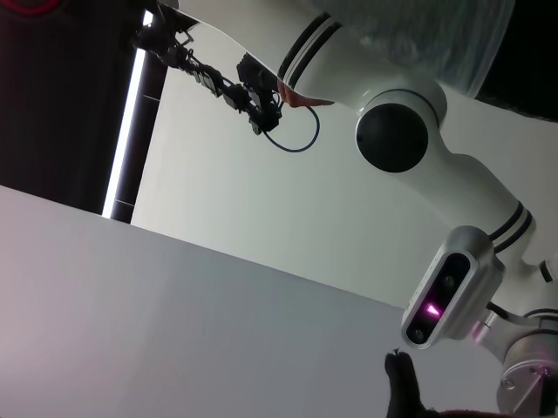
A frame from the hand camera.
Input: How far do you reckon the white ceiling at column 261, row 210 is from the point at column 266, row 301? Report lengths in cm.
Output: They're about 87.2 centimetres apart.
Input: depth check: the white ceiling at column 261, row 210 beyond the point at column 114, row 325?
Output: yep
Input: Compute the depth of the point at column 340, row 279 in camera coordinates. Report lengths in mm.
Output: Its depth is about 1600 millimetres.
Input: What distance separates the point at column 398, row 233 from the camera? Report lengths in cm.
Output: I'd estimate 155.3 centimetres.
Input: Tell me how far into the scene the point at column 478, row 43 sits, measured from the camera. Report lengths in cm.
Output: Roughly 78.6 centimetres.
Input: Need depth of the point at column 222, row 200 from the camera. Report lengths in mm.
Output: It's roughly 1748 millimetres from the lens.
